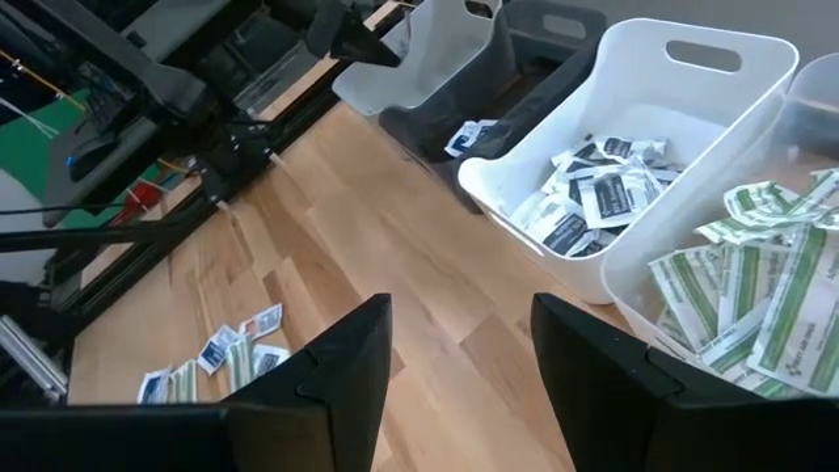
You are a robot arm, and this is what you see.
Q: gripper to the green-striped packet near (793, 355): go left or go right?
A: For the green-striped packet near (793, 355), it's right.
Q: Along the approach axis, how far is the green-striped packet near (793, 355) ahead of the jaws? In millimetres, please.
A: 77 millimetres.
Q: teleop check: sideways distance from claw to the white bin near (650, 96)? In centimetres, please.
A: It comes to 18.1 centimetres to the right.
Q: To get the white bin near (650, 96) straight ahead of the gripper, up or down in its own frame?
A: Go up.
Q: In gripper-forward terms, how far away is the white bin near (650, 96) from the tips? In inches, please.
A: Around 11.3 inches forward.
